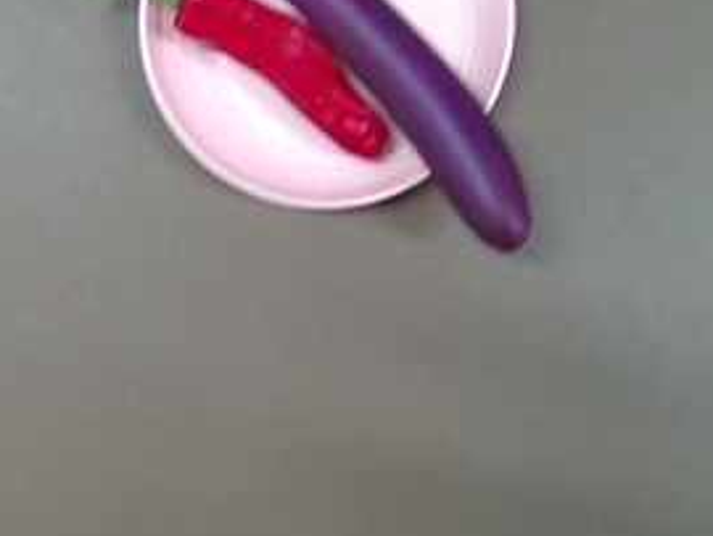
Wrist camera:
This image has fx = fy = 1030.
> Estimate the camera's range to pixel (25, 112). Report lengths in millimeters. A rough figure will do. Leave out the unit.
562
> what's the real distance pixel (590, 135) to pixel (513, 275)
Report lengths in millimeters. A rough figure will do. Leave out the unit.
88
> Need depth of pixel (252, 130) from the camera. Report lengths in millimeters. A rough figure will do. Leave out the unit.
567
